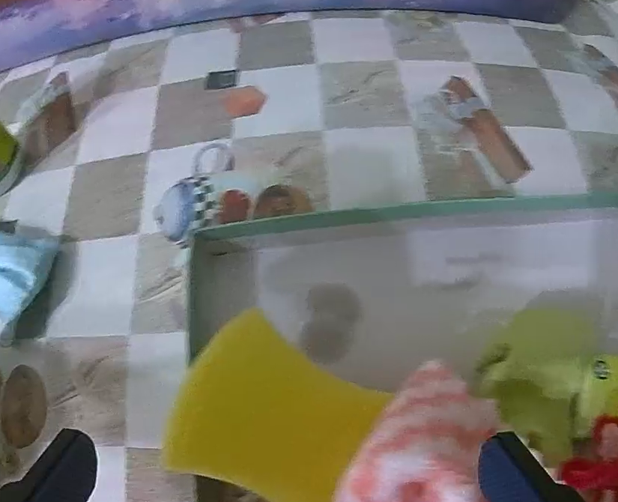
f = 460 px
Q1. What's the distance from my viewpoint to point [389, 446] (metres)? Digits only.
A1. 0.139

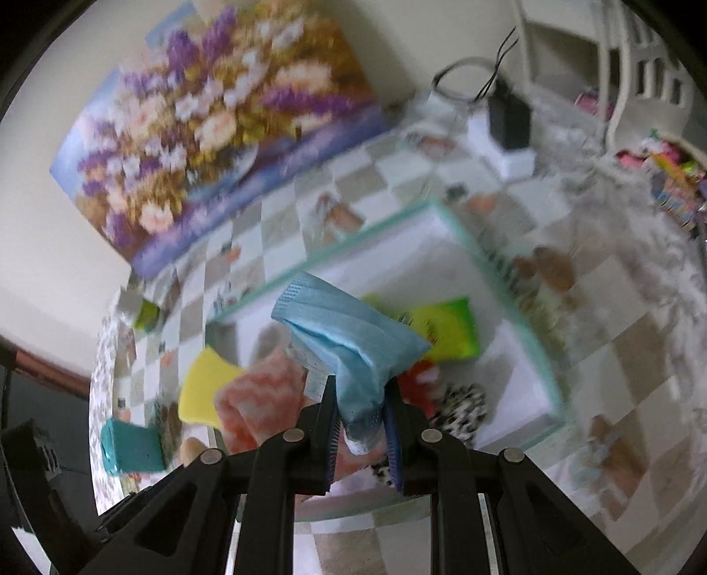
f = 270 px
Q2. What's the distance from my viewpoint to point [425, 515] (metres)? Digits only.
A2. 0.166

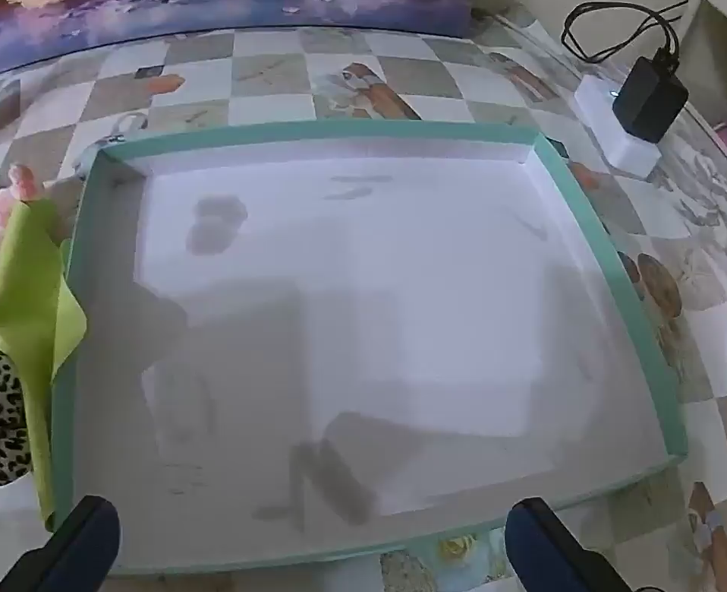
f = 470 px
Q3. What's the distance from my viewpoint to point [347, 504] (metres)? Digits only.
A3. 0.183

